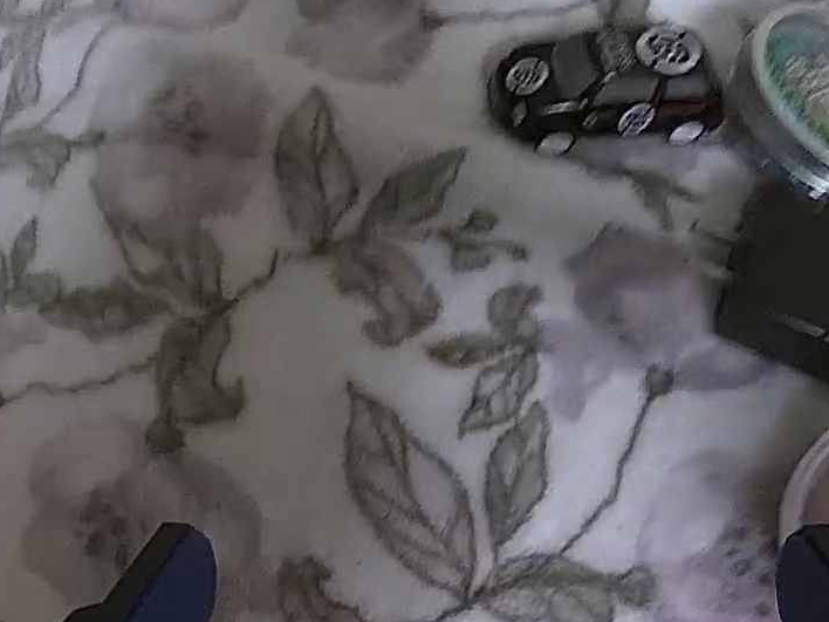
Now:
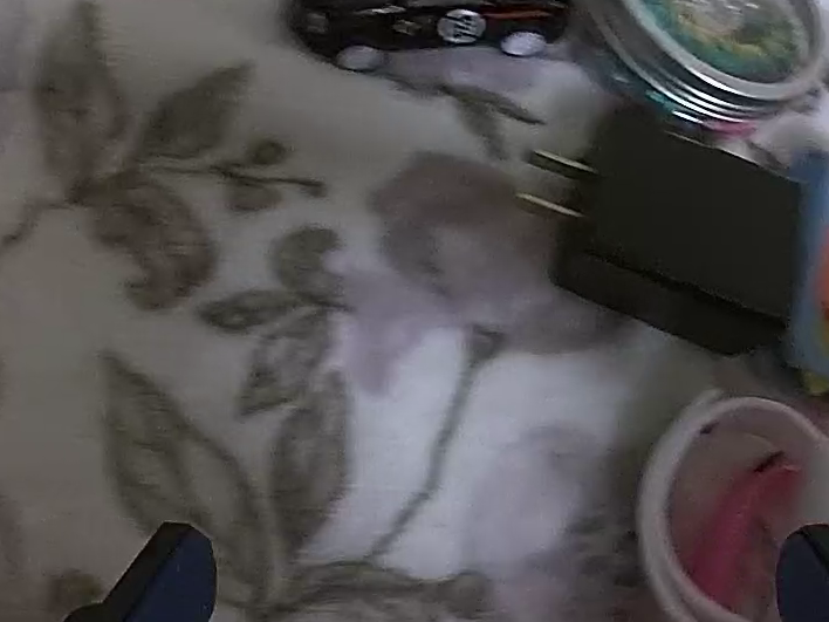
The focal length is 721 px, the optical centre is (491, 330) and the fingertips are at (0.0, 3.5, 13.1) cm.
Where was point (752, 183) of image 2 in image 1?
out of view
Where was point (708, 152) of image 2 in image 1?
out of view
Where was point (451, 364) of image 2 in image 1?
[631, 398]
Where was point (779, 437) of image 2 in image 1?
out of view
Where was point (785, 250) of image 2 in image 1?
out of view
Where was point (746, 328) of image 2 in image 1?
out of view
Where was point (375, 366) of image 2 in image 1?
[569, 397]
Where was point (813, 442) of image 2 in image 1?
out of view
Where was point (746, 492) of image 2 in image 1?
out of view
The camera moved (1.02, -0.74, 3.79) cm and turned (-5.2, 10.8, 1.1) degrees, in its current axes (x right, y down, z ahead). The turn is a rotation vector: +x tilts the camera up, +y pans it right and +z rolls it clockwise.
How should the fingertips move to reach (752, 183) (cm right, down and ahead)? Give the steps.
Same point in image 1: out of view, so can't triangulate
Depth by eye ~ 15.8 cm
Right of the camera ~ 6.1 cm
Down from the camera ~ -3.4 cm
From the fingertips = (right, down, depth) - fingertips = (6.1, -3.4, 15.8) - (0.0, 3.5, 13.1) = (6.1, -6.9, 2.7) cm
Would the fingertips close on that exact spot? no
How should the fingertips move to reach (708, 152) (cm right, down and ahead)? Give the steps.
Same point in image 1: out of view, so can't triangulate
Depth by eye ~ 15.8 cm
Right of the camera ~ 5.0 cm
Down from the camera ~ -4.1 cm
From the fingertips = (right, down, depth) - fingertips = (5.0, -4.1, 15.8) - (0.0, 3.5, 13.1) = (5.0, -7.6, 2.7) cm
Would the fingertips close on that exact spot? no
